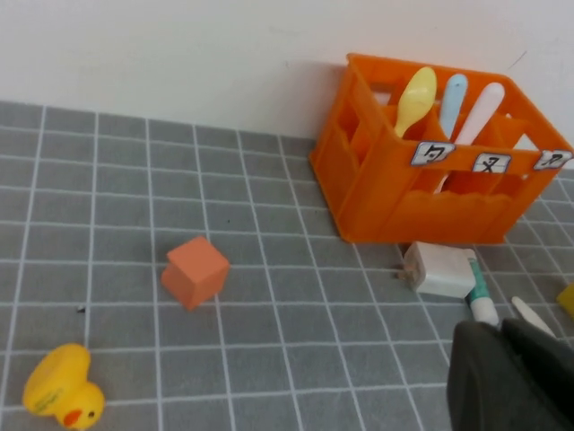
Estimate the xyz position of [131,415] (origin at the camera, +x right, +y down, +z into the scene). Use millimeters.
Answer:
(-100, 126, 359)

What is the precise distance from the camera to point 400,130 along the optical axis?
0.52 meters

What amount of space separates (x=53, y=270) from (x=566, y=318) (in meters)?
0.49

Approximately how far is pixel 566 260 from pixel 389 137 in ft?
1.06

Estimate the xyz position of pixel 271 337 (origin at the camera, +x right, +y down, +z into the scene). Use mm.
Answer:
(-10, 91, 432)

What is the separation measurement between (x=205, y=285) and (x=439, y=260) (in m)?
0.23

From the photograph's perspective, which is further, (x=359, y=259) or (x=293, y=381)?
(x=359, y=259)

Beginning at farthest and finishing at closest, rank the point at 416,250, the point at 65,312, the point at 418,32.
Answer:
the point at 418,32, the point at 416,250, the point at 65,312

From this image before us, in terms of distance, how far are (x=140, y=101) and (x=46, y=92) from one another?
89 mm

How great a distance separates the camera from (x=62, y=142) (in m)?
0.52

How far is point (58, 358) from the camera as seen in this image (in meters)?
0.34

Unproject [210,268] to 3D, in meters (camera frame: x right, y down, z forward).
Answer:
(-0.056, 0.035, 0.416)

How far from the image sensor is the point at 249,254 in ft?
1.60

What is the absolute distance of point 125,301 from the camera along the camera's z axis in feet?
1.37

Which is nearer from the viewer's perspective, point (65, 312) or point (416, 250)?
point (65, 312)

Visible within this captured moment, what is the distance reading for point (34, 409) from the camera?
12.57 inches

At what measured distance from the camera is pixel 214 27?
0.52 meters

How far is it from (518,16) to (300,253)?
1.125 ft

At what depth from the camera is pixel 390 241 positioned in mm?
546

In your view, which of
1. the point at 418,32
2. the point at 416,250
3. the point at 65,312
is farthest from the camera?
the point at 418,32

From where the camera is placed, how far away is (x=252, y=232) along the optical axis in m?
0.51

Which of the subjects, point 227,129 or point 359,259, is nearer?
point 359,259

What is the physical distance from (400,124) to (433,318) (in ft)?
0.60
